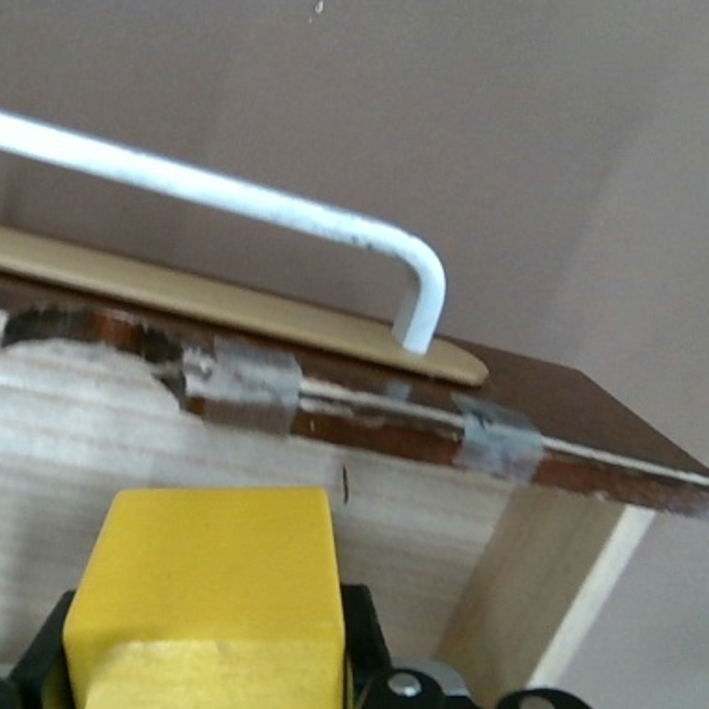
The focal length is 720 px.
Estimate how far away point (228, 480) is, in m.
0.244
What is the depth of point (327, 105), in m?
0.312
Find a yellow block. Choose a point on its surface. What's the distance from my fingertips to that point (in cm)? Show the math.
Where the fingertips would meet: pixel (214, 620), depth ≈ 16.4 cm
Yellow block: pixel (206, 624), depth ≈ 12.6 cm
Forward = object depth - fingertip depth = 12.6 - 16.4 = -3.8 cm
Right of the fingertips ≈ 0.1 cm
Down from the fingertips ≈ -1.3 cm
Total distance = √(forward² + right² + down²) = √((-3.8)² + 0.1² + (-1.3)²) = 4.0 cm
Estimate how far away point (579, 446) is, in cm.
17.5
